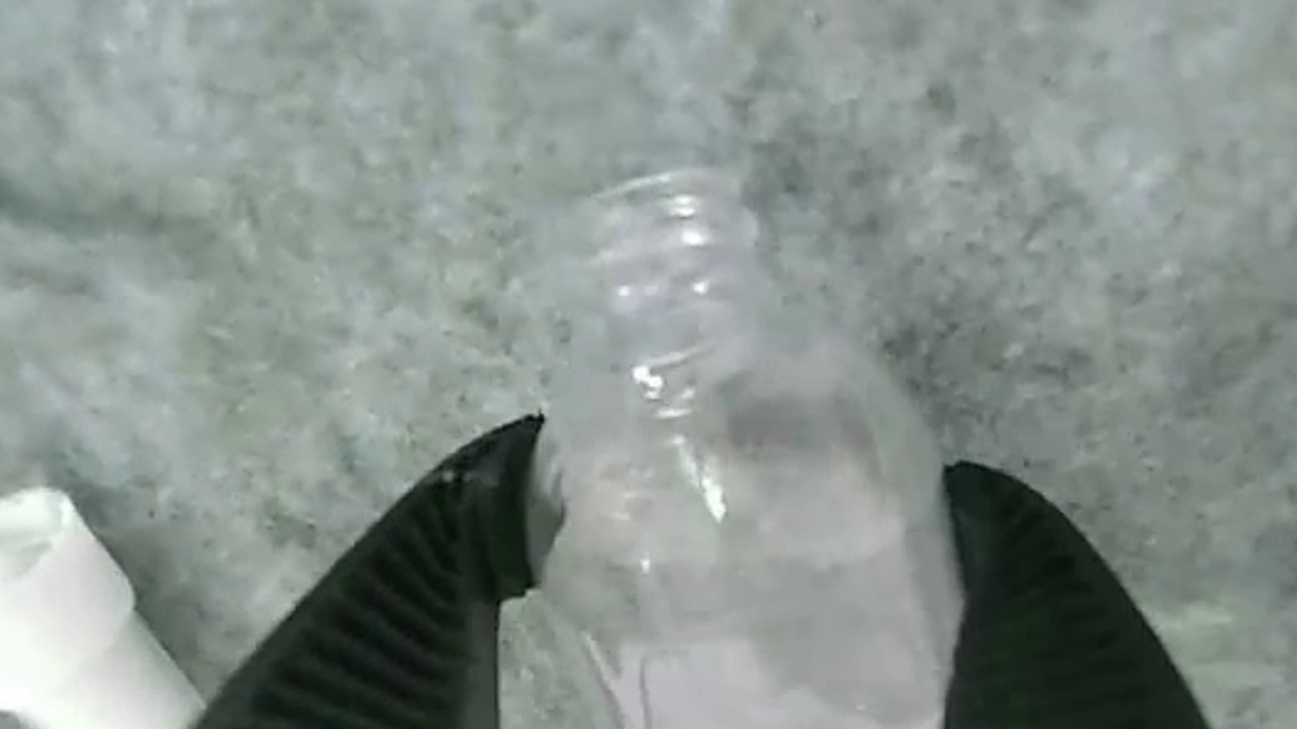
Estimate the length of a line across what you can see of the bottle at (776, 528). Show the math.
True size ≈ 4.5 cm
Edge pixels: (530, 528), (946, 528)
Size in the image = 946 − 530 = 416 px
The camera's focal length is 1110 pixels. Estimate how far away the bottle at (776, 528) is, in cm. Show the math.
Depth = focal length × true size ÷ size in the image = 1110 × 4.5 ÷ 416 = 12.0 cm
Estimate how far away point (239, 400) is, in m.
0.14
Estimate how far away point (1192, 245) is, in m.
0.12
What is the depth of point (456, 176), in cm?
12.4
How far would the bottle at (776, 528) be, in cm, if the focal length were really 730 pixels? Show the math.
Depth = focal length × true size ÷ size in the image = 730 × 4.5 ÷ 416 = 7.9 cm
